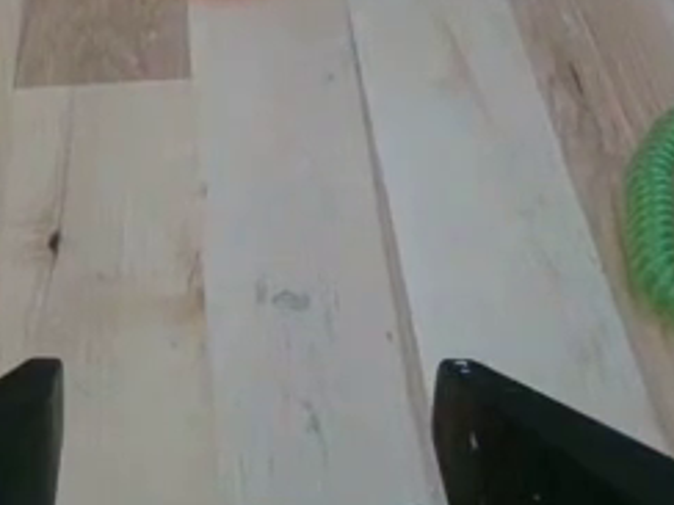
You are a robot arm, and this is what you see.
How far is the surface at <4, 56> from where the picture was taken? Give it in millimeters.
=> 226
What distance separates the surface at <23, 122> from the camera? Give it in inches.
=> 8.4
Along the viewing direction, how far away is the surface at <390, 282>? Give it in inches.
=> 7.9
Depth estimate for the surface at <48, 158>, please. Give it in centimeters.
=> 21.0
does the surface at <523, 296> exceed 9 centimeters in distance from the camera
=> yes
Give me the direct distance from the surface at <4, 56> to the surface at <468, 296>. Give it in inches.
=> 5.2
